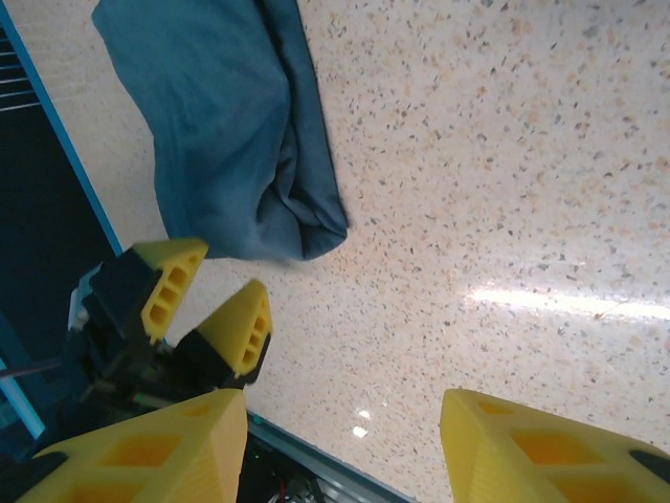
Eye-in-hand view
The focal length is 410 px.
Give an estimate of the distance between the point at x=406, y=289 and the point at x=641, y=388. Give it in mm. 122
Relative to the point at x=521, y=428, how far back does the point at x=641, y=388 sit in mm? 108
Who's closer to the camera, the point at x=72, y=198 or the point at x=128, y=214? point at x=128, y=214
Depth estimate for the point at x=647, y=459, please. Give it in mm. 60
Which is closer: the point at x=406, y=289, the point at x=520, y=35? point at x=520, y=35
